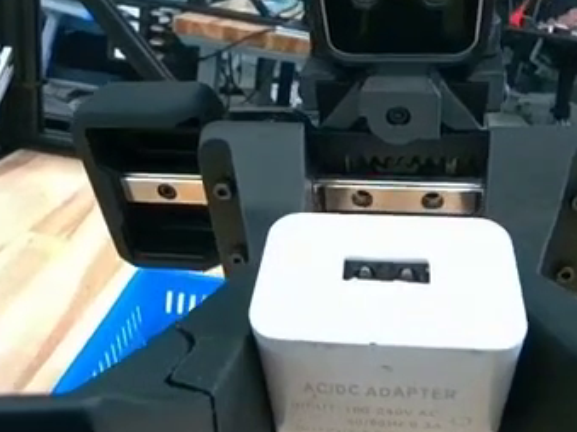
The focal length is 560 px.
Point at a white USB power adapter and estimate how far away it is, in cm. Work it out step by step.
Pixel: (390, 322)
Opposite edges: (259, 348), (516, 359)
Span in pixels = sqrt((516 - 259)^2 + (359 - 348)^2) = 257 px
Physical span: about 3.3 cm
Distance = focal length * physical span / span in pixels = 560 * 3.3 / 257 = 7.2 cm
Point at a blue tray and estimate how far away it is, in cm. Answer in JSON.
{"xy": [162, 295], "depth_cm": 32.8}
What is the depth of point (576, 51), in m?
3.905
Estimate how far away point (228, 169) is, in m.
0.137
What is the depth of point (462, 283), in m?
0.076
